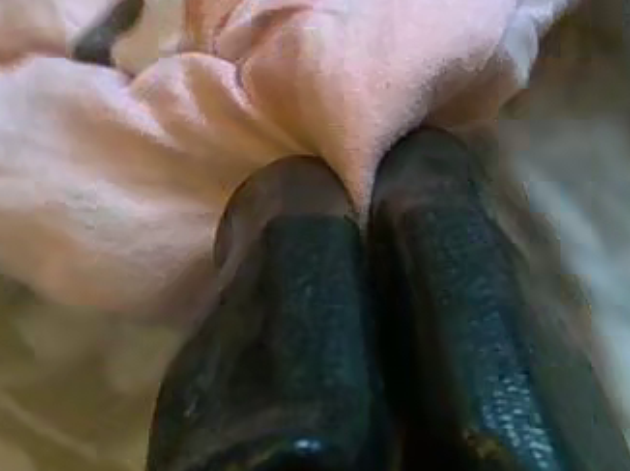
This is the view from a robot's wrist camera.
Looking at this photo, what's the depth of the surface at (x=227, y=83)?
That's 10.4 centimetres.
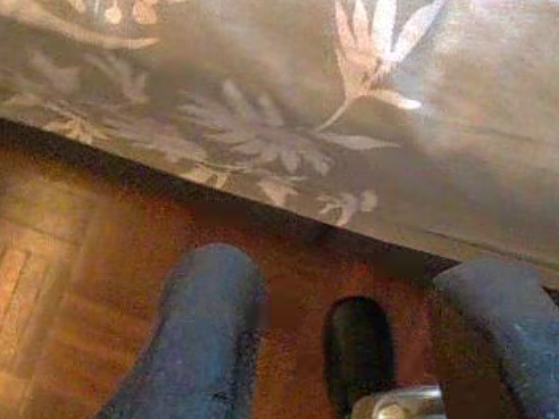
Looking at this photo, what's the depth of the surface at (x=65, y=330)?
That's 71.2 centimetres.
